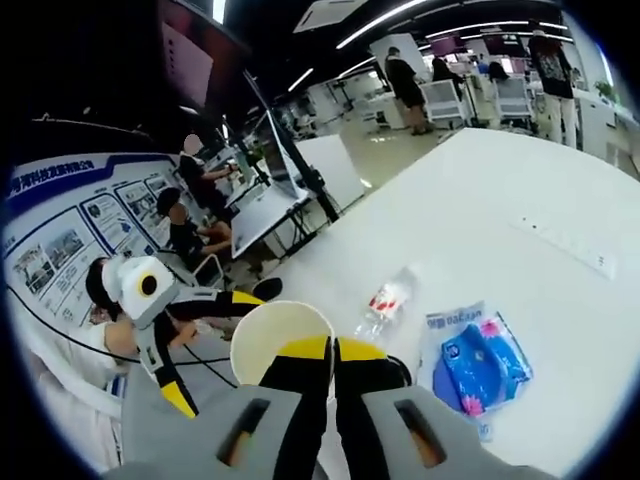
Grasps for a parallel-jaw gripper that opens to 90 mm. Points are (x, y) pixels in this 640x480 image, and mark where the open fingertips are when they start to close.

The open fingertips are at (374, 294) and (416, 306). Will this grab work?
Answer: Yes

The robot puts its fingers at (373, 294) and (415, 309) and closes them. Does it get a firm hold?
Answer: Yes

